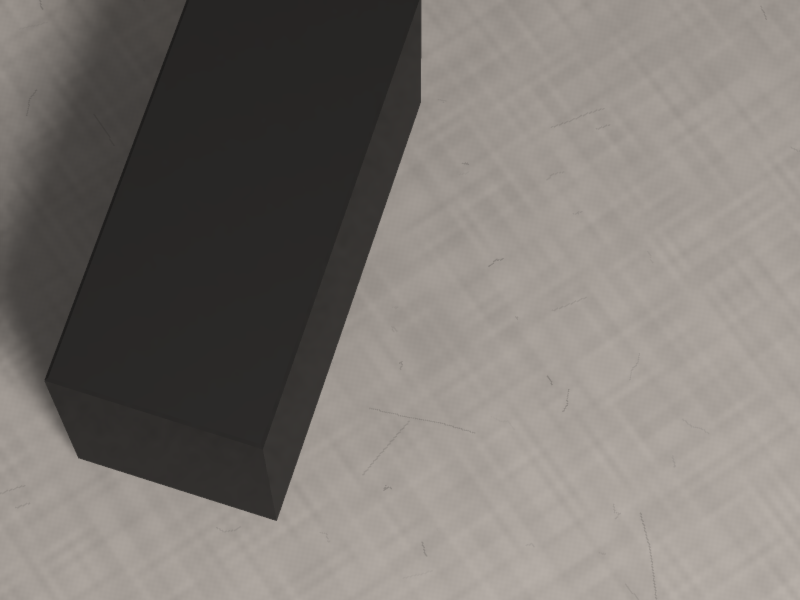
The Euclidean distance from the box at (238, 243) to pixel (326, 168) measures 1.1 inches.
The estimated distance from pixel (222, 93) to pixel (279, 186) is 1.1 inches.
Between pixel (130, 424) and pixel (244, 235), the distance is 2.0 inches.
